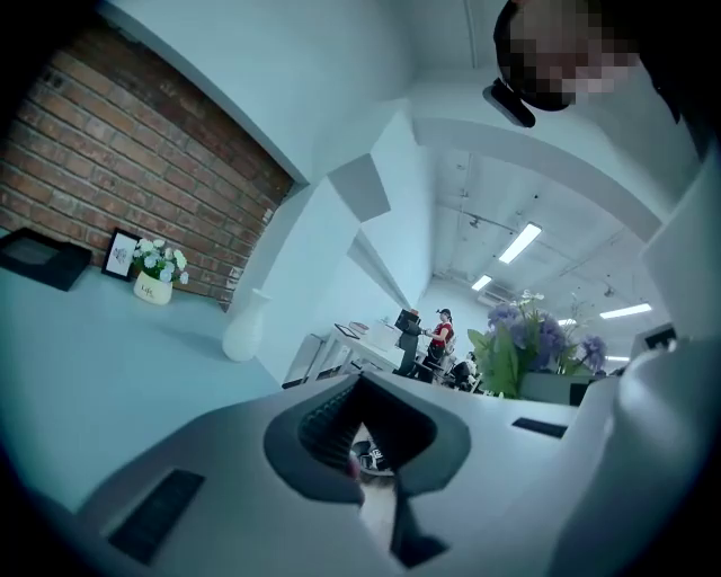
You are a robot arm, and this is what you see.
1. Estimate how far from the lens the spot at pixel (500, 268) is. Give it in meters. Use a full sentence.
Along the camera's viewing axis, the spot at pixel (500, 268) is 3.31 metres out.
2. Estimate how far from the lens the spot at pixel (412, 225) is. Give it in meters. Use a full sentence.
Along the camera's viewing axis, the spot at pixel (412, 225) is 2.00 metres out.
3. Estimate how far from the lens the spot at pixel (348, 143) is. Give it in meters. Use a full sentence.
Along the camera's viewing axis, the spot at pixel (348, 143) is 0.66 metres out.
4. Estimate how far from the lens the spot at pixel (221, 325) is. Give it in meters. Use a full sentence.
Along the camera's viewing axis, the spot at pixel (221, 325) is 0.49 metres out.
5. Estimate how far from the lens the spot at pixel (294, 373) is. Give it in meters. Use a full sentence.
Along the camera's viewing axis, the spot at pixel (294, 373) is 1.44 metres out.
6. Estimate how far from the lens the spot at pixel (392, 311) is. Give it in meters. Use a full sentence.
Along the camera's viewing axis, the spot at pixel (392, 311) is 3.47 metres out.
